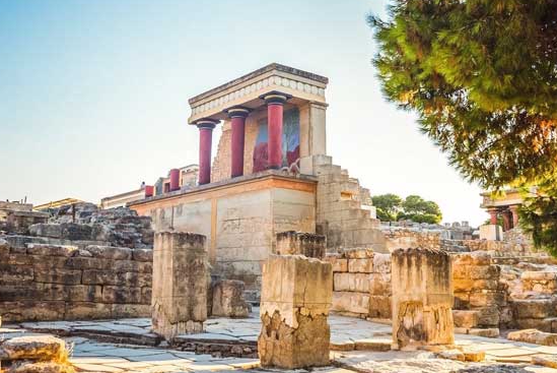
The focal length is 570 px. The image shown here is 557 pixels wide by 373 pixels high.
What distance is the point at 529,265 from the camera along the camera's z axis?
16415 mm

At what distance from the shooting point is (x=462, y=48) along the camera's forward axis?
12.9 ft

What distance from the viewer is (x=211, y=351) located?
7.47 metres

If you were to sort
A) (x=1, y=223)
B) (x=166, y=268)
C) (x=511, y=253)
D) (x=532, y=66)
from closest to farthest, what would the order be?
(x=532, y=66) < (x=166, y=268) < (x=1, y=223) < (x=511, y=253)

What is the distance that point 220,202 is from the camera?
53.7 ft

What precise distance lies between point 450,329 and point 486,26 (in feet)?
16.3

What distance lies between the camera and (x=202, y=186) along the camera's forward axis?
17106 mm

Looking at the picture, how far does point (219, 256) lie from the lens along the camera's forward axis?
15933mm

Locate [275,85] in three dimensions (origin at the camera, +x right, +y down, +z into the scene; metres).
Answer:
(-0.09, -2.98, 17.05)

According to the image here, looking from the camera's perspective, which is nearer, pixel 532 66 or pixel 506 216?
pixel 532 66

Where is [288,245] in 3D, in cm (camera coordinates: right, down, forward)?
(17, 98, 955)

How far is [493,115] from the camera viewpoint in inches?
194

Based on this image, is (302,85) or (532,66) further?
(302,85)

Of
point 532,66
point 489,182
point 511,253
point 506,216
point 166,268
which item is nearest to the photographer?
point 532,66

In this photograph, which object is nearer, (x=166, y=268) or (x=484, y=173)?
(x=484, y=173)

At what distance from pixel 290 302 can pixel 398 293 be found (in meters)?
2.32

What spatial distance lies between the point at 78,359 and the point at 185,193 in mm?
11723

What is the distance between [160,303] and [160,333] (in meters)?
0.42

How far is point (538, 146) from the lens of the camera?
5.18 meters

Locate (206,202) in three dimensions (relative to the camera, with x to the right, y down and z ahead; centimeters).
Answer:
(-212, 48, 1693)

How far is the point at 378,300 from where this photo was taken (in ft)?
36.3

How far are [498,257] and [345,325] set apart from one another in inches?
398

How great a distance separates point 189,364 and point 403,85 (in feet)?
12.1
